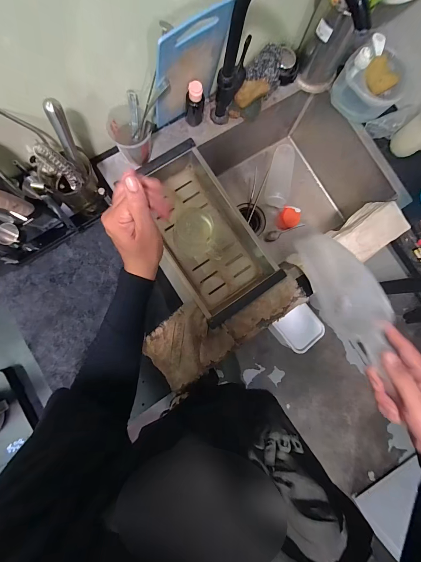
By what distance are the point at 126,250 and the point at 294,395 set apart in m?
1.442

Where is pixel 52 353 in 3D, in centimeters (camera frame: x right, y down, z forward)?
(-32.1, 14.6, 54.0)

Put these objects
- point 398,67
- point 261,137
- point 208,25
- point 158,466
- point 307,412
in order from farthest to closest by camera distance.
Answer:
1. point 307,412
2. point 261,137
3. point 398,67
4. point 208,25
5. point 158,466

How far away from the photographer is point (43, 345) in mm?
538

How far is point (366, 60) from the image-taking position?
54.3 centimetres

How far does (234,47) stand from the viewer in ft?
1.489

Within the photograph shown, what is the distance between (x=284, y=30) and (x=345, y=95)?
0.197 m

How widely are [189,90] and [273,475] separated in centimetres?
65.8

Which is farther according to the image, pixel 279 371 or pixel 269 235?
pixel 279 371

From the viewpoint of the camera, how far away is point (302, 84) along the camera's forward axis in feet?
2.133

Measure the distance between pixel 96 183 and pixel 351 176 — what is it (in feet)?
2.183

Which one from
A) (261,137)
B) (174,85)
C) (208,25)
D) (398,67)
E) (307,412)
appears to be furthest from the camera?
(307,412)

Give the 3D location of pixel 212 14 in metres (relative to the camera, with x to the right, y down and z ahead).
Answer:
(0.002, -0.395, 0.396)

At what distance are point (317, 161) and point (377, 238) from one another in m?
0.331

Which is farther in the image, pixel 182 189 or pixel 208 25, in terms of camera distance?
pixel 182 189

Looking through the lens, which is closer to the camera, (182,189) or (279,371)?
(182,189)

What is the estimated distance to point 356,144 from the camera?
27.11 inches

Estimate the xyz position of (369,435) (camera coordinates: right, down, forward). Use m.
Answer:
(0.920, 0.894, 1.538)

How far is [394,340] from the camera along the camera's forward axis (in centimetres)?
34.2

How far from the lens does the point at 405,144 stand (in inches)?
24.70

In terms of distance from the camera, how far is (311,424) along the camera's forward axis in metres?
1.468

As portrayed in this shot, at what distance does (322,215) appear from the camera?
87.4 centimetres
